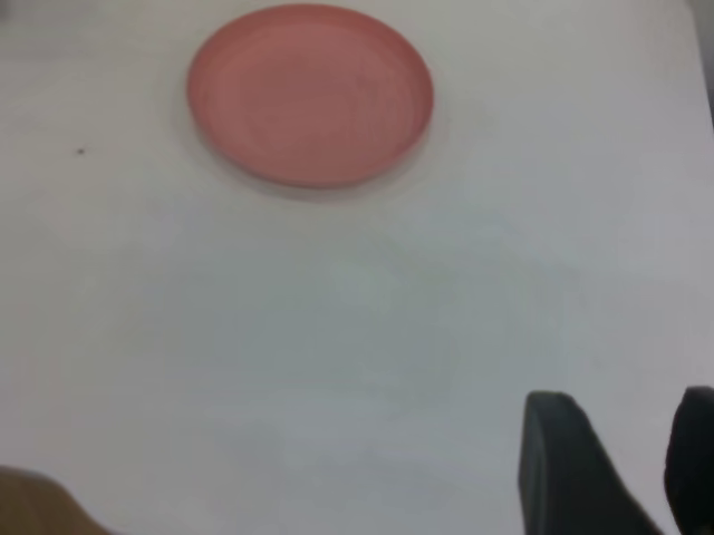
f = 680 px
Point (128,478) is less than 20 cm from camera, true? no
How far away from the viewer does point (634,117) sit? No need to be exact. 60 cm
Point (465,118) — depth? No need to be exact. 58 cm
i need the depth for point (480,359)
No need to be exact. 47 cm
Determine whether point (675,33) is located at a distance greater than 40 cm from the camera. yes
